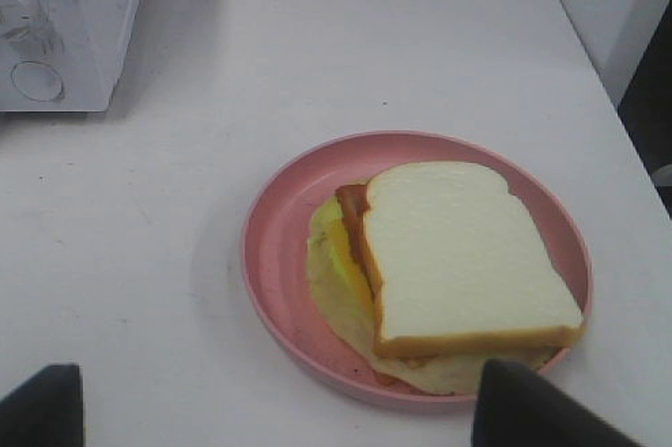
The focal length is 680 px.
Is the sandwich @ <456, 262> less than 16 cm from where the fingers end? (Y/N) N
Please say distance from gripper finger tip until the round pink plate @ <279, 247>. 32.3 cm
